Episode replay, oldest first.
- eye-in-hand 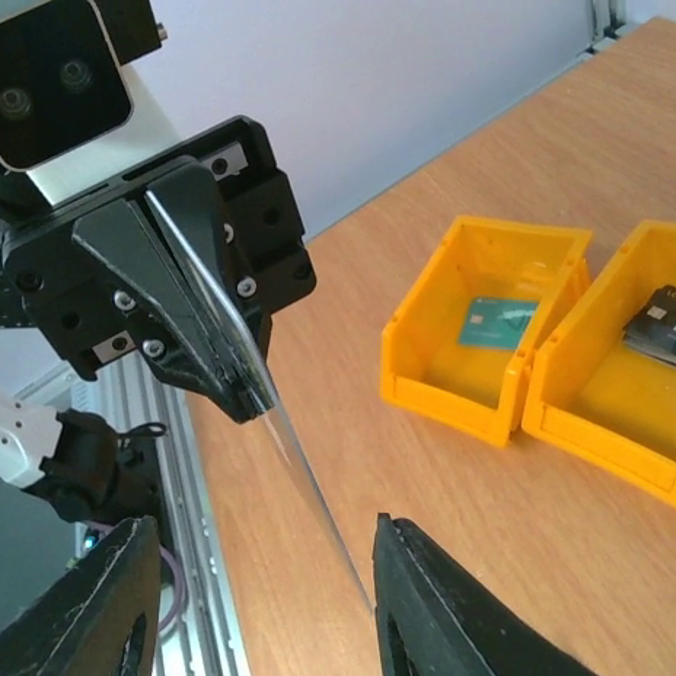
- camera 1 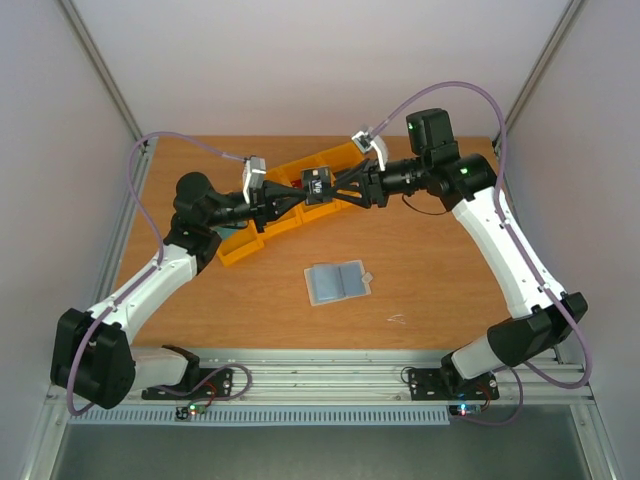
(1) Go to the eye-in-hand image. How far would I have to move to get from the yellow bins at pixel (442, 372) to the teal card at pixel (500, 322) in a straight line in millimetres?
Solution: Around 70 millimeters.
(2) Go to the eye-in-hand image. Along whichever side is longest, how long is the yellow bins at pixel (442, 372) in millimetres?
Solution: Around 182 millimeters.
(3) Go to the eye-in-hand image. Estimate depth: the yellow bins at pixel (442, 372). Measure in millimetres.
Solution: Around 528 millimeters.
